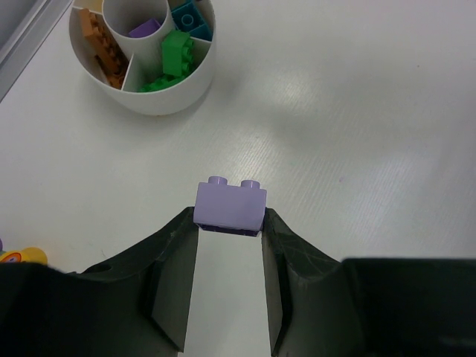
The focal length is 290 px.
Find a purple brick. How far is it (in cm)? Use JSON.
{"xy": [151, 25], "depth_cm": 30.0}
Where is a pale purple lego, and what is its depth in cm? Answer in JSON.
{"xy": [227, 208], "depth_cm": 13.0}
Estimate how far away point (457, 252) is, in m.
0.380
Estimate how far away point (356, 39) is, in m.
0.403
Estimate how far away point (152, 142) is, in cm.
37.3
